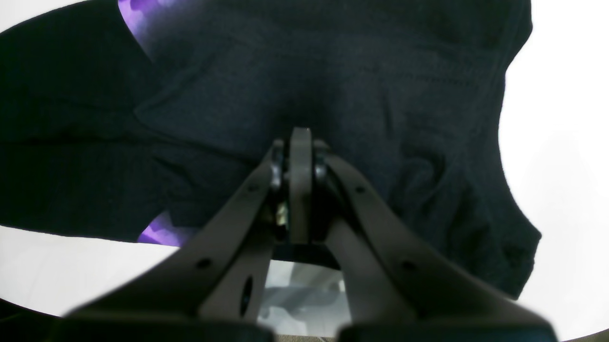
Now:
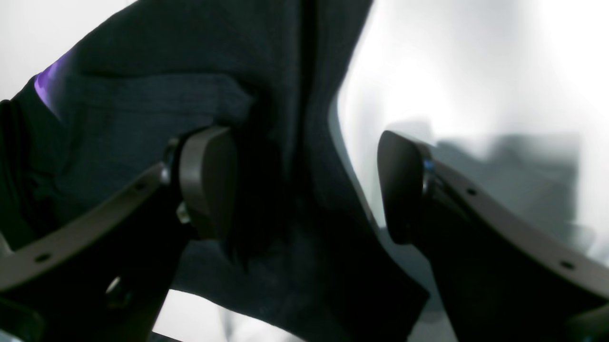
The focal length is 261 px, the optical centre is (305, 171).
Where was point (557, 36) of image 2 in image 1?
[548, 61]
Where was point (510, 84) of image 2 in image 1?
[526, 83]
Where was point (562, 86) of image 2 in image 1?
[550, 87]
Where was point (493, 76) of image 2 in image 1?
[518, 77]
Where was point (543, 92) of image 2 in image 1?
[541, 89]
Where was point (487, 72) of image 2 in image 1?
[515, 75]
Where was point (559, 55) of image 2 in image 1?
[549, 71]
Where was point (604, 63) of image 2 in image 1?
[568, 78]
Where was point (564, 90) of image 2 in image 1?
[551, 89]
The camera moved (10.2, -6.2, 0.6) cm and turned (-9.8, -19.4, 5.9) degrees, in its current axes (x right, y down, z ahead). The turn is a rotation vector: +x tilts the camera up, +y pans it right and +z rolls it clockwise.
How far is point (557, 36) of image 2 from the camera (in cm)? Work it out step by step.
In image 1: (548, 61)
Lens distortion: too large to triangulate
Depth by eye ≈ 7.8 cm
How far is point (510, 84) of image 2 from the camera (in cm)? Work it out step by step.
In image 1: (526, 83)
Lens distortion: small
With the camera's turn undone = (526, 83) rotated by (9.8, 19.4, -5.9) degrees = (778, -83)
Parallax in x = 778 − 510 = 268 px
Pixels from centre = 778 − 305 = 473 px
Depth = (focal length × move right − pixels from centre × move ahead) ÷ parallax = (261 × 10.2 − 473 × 0.6) ÷ 268 = (2662.2 − 283.8) ÷ 268 = 2378.4 ÷ 268 = 8.9 cm
